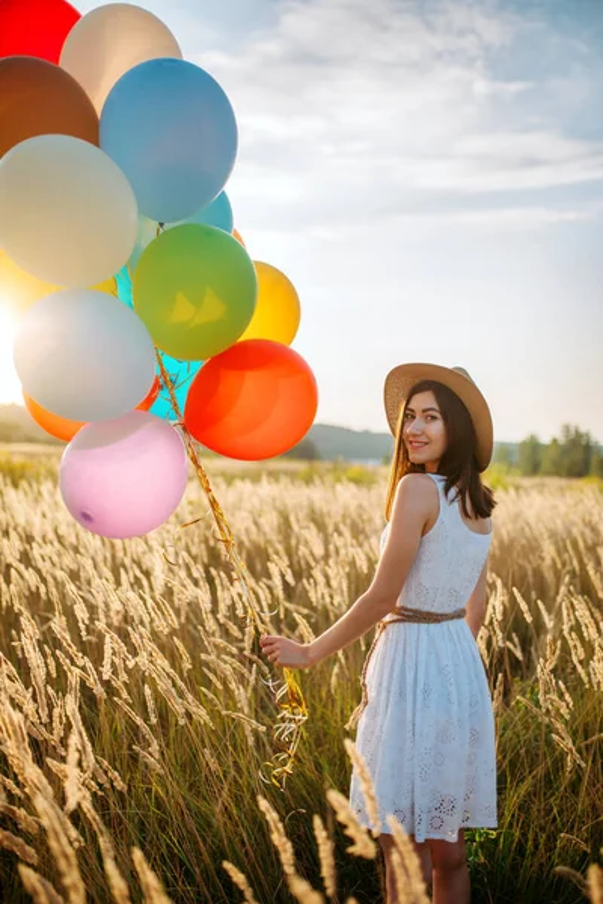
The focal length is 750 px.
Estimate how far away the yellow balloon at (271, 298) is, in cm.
269.7
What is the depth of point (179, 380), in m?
2.531
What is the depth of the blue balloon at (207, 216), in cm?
251.6
